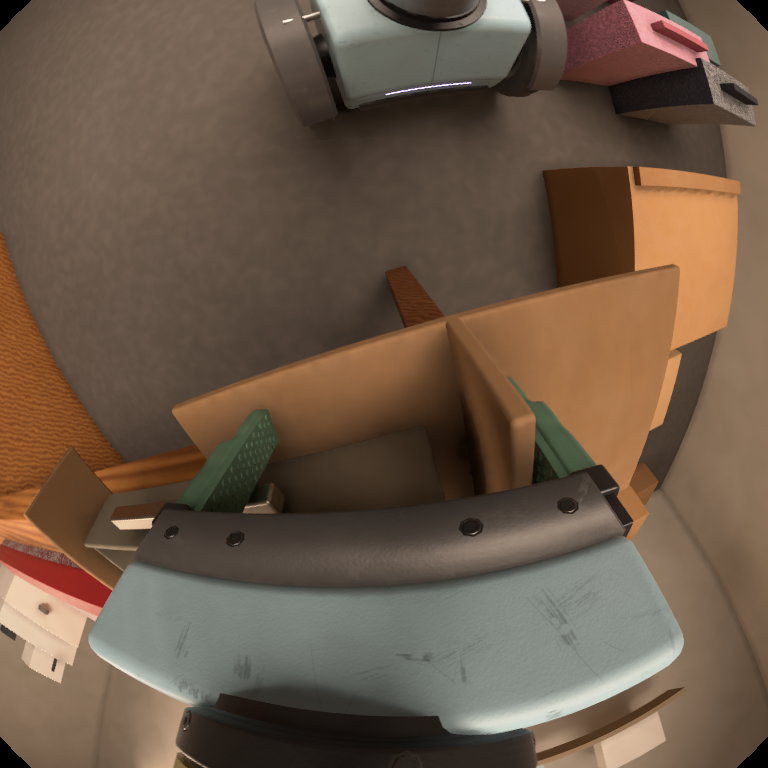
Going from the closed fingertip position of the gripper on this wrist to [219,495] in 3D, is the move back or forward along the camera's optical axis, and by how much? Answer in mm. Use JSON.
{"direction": "back", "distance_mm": 54}

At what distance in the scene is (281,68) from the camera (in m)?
0.293

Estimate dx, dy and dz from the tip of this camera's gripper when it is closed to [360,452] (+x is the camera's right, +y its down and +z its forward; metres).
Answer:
(-0.009, 0.022, 0.006)

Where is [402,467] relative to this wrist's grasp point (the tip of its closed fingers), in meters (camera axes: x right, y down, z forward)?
(0.011, 0.025, -0.011)

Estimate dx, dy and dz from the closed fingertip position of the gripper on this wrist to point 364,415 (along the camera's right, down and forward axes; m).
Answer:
(-0.007, 0.003, 0.008)

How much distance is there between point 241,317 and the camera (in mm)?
851

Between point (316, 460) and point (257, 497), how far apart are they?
1.76 inches

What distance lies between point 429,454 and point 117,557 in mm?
268

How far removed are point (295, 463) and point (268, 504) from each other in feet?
0.148

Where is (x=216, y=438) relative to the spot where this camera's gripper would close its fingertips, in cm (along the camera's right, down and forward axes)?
(-9.4, 1.8, 1.0)

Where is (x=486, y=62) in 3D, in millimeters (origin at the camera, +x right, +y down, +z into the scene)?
(192, -601, 343)

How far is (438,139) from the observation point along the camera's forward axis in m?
0.632

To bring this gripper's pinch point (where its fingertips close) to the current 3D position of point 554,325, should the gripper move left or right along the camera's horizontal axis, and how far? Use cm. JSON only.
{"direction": "right", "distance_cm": 8.8}

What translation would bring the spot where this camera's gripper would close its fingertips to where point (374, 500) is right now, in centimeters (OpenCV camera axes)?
(-0.1, 3.7, -2.2)

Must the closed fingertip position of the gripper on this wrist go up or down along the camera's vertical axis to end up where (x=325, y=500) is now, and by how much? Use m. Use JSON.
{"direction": "down", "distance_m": 0.040}

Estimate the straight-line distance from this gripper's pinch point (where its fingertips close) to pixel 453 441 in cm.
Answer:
5.2

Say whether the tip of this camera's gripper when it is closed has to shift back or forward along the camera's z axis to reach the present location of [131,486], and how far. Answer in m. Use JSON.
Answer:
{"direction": "forward", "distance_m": 0.112}

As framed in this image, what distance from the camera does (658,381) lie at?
0.550 feet

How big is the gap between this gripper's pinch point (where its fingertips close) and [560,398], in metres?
0.108

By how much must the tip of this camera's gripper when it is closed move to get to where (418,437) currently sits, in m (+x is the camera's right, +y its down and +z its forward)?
(0.020, 0.013, 0.003)
